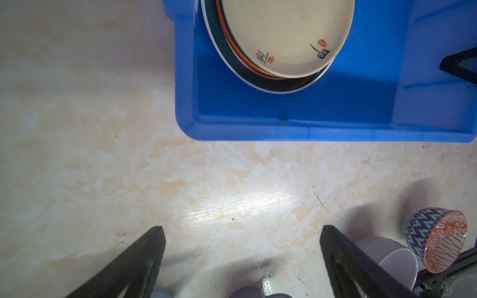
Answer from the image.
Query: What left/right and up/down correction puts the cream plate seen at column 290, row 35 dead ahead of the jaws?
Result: Right by 0.053m, up by 0.103m.
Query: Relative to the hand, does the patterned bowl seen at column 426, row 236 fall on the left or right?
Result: Right.
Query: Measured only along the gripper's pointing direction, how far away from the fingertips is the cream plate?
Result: Roughly 0.132m.
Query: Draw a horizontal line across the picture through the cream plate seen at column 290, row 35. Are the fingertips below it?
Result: Yes.
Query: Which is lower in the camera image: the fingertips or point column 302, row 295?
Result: Point column 302, row 295.
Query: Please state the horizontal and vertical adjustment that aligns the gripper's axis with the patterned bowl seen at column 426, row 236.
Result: Right by 0.331m, down by 0.182m.
